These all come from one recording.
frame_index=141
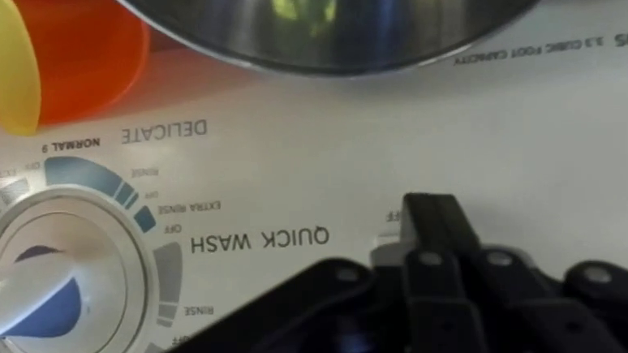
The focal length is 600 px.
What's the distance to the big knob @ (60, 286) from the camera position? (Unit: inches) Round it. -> ~7 inches
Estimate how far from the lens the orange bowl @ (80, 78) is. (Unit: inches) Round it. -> ~8 inches
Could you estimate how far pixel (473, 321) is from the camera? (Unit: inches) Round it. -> ~4 inches
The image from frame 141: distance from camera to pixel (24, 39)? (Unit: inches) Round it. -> ~7 inches
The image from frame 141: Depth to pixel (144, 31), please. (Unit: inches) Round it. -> ~7 inches
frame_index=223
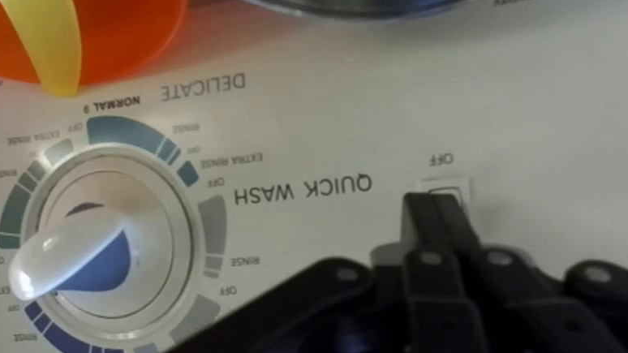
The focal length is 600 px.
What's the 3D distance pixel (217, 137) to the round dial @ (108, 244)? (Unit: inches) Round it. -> ~2 inches
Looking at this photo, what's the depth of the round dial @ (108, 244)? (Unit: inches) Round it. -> ~7 inches
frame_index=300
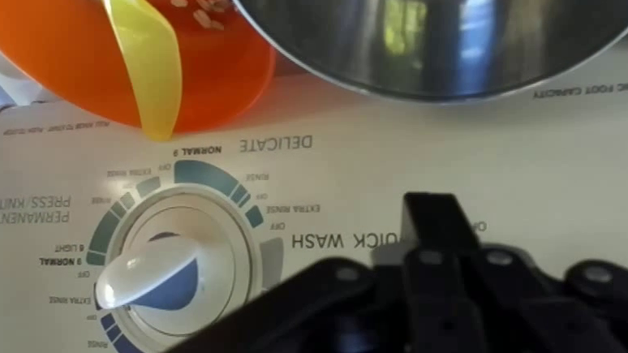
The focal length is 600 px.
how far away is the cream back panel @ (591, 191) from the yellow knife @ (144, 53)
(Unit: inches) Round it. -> ~6 inches
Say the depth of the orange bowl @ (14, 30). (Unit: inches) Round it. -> ~9 inches
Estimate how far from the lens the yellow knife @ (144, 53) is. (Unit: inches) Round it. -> ~9 inches
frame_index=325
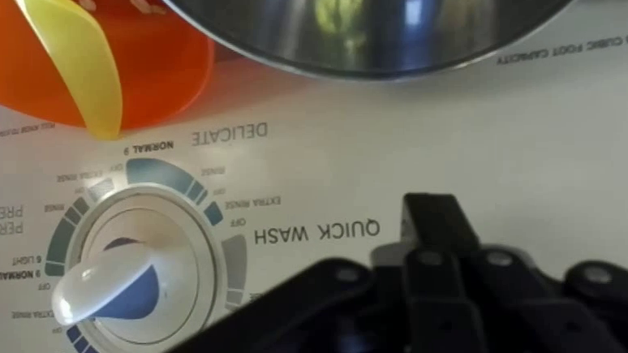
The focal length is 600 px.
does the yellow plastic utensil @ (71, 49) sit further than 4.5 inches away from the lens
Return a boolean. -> true
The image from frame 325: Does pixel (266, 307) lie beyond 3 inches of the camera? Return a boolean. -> true
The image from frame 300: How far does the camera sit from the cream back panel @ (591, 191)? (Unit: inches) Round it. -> ~8 inches
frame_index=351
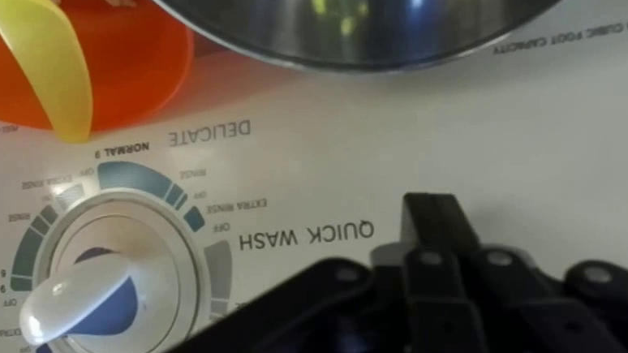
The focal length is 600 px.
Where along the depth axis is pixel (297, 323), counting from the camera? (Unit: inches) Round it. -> ~4 inches
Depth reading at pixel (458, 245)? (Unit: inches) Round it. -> ~5 inches
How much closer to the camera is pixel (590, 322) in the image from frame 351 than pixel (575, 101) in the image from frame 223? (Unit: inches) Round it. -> 3 inches
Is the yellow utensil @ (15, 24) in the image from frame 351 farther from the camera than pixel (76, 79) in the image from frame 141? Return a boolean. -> false
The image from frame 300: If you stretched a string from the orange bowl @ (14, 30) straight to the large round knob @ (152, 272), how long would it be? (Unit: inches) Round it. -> ~4 inches
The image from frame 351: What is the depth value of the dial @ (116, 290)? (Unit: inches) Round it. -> ~8 inches
